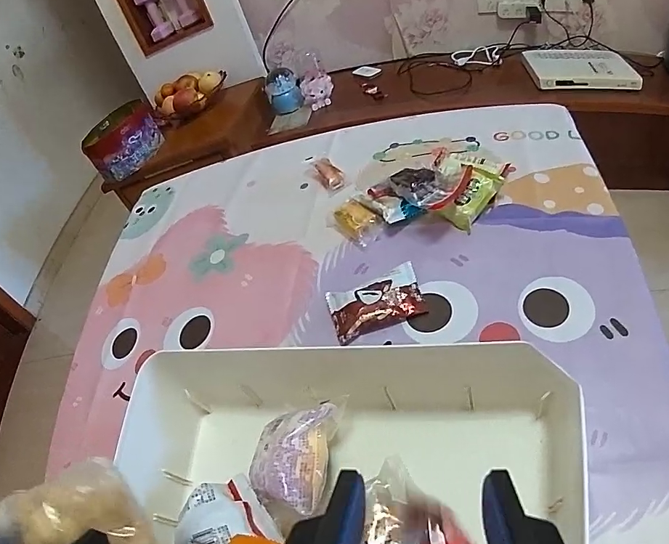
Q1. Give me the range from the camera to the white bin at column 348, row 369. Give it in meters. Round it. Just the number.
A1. 0.29

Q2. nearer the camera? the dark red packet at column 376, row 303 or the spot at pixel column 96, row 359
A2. dark red packet at column 376, row 303

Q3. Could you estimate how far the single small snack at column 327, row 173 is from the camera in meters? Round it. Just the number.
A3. 0.52

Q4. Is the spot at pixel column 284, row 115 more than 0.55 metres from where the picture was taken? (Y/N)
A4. Y.

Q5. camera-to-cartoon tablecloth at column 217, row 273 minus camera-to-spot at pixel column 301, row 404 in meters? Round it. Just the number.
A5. 0.16

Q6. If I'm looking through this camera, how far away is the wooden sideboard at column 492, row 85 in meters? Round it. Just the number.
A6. 1.17

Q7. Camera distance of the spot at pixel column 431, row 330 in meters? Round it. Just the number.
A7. 0.36

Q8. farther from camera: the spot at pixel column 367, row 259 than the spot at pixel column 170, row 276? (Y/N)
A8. N.

